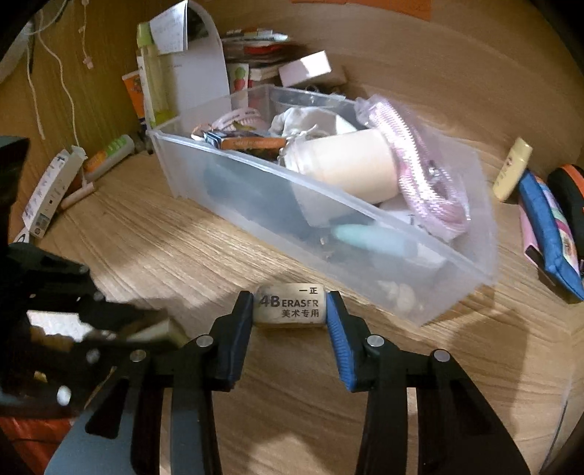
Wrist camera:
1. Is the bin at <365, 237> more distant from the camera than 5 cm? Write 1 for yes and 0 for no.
1
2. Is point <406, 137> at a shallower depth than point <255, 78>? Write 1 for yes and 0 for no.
1
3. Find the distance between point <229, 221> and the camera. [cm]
around 18.8 cm
